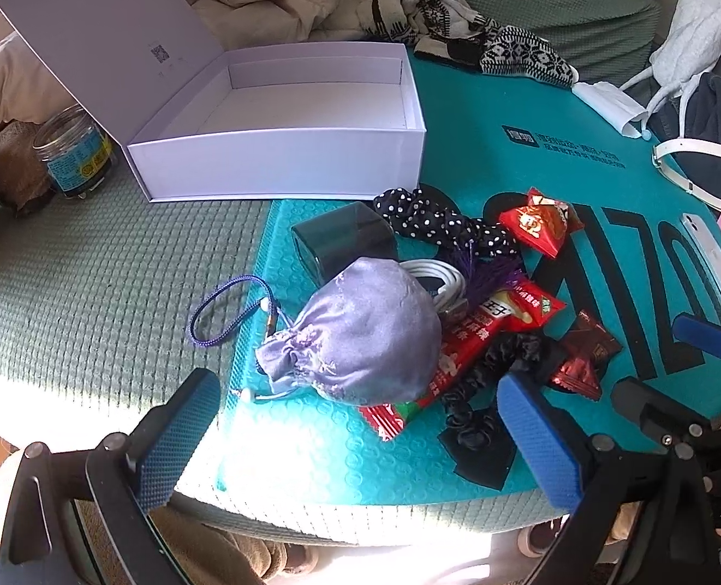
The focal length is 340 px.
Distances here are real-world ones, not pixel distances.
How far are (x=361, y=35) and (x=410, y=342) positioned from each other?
614 mm

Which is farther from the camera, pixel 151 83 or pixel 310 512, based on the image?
pixel 151 83

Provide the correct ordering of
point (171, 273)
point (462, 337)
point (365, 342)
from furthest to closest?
1. point (171, 273)
2. point (462, 337)
3. point (365, 342)

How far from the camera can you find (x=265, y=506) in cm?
15.6

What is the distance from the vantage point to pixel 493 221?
0.915ft

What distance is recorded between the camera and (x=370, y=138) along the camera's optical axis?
225mm

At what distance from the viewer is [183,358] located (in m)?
0.20

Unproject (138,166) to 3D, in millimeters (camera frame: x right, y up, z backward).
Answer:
(-204, 112, -243)

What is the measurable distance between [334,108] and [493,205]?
0.22m

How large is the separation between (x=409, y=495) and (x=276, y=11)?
0.63 m

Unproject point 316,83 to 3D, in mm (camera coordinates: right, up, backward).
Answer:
(-63, 295, -407)

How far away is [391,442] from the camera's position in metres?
0.18

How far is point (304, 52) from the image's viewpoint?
0.37 m

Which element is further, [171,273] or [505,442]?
[171,273]

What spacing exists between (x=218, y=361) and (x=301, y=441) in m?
0.07

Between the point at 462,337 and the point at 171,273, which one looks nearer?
the point at 462,337

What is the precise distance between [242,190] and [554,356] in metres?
0.28

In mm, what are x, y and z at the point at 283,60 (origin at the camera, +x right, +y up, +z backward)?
(-108, 321, -378)

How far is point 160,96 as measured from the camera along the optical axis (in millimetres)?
259

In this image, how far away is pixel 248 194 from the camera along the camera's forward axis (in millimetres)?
275

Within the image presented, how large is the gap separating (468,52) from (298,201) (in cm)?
50.7

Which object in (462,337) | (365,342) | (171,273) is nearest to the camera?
(365,342)

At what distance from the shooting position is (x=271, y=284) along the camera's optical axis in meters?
0.23
